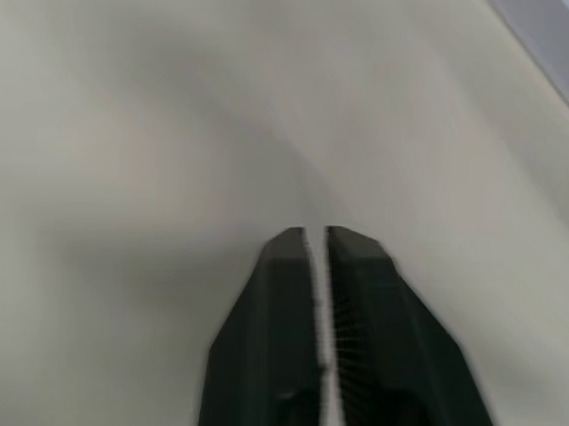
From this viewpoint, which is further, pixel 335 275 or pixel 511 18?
pixel 511 18

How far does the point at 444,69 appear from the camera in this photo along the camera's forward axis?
127 mm

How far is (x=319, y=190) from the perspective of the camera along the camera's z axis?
11.2cm

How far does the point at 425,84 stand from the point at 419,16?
0.79 inches

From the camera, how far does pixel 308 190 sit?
11.2cm

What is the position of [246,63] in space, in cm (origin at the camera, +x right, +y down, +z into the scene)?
(-0.9, -3.7, 11.6)

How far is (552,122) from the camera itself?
12.6cm

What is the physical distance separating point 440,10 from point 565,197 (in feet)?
0.196

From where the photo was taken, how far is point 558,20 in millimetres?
125

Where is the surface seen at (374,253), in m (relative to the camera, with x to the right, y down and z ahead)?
(0.015, 0.007, 0.081)

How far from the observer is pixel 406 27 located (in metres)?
0.127

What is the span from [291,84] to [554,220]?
7.4 centimetres

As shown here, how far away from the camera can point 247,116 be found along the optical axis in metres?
0.112

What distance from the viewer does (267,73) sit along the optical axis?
0.117 meters

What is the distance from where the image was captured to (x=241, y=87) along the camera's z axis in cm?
11.4

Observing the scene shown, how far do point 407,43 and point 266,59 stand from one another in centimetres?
3.9

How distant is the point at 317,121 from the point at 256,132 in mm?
16

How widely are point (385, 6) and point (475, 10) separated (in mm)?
26

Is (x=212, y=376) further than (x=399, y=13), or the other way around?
(x=399, y=13)

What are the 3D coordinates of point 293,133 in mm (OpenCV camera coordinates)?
(2, -19, 114)
